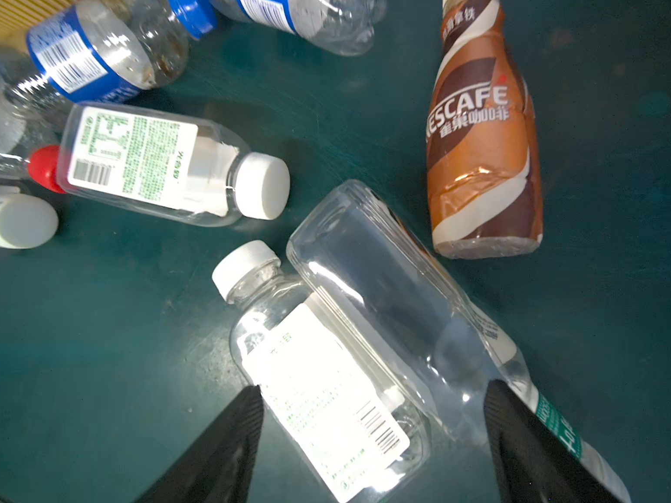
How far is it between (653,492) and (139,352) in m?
0.35

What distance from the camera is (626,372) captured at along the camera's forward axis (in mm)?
164

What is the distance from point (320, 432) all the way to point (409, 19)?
0.847 feet

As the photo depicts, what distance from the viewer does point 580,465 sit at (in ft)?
0.20

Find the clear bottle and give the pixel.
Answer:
(386,299)

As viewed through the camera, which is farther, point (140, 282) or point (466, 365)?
point (140, 282)

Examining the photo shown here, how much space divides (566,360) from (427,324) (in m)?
0.11

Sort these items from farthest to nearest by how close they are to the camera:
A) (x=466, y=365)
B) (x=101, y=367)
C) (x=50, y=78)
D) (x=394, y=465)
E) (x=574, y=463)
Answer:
(x=101, y=367) → (x=50, y=78) → (x=394, y=465) → (x=466, y=365) → (x=574, y=463)

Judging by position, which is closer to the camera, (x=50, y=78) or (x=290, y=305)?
(x=290, y=305)

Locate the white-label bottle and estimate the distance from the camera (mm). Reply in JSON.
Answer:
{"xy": [328, 389], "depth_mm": 172}

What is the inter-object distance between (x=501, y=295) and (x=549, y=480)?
5.35 inches

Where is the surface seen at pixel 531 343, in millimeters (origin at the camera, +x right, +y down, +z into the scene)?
(124, 54, 177)

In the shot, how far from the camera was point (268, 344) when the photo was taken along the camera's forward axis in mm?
180

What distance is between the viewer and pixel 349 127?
0.682 feet

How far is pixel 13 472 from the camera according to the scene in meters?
0.28

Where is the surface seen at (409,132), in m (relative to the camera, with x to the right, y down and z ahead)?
(0.053, -0.079, 0.197)

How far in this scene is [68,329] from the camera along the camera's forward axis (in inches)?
10.69

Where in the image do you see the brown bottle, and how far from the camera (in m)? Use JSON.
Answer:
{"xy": [481, 142], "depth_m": 0.131}

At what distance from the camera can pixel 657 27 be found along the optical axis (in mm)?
156

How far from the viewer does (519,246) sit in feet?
0.44
